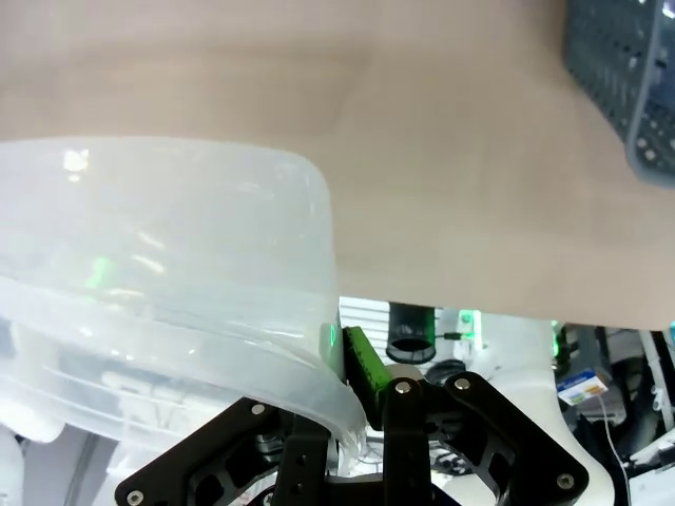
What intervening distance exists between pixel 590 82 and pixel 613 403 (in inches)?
103.79

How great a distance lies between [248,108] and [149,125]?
10.0 centimetres

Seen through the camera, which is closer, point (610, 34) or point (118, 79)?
point (610, 34)

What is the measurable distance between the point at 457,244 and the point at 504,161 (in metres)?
0.10

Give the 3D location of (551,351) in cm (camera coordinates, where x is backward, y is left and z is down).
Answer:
(-50.7, -32.2, 13.7)

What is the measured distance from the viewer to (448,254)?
36.3 centimetres

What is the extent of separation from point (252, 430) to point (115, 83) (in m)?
0.32

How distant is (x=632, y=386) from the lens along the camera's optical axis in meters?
1.86

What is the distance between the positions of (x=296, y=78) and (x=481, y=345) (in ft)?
1.53

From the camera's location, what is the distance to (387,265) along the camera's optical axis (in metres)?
0.39

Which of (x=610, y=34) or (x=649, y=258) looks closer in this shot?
(x=610, y=34)

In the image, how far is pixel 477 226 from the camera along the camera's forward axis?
334 millimetres

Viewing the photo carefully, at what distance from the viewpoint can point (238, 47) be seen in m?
0.25

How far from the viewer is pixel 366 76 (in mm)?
255

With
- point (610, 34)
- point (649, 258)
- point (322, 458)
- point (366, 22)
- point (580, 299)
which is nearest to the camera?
point (322, 458)

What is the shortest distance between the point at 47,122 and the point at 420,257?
16.48 inches

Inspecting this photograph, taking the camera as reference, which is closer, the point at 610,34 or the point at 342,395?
the point at 342,395

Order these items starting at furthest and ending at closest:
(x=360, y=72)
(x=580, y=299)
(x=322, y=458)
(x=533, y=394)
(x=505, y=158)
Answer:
(x=533, y=394) → (x=580, y=299) → (x=505, y=158) → (x=360, y=72) → (x=322, y=458)

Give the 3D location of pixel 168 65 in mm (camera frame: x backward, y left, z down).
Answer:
(-261, 137, -157)

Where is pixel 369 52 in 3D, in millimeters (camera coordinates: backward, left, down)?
(-241, -22, -146)

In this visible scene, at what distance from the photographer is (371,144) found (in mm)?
294

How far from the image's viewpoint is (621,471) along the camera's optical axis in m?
1.14

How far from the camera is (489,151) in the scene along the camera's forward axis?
280mm
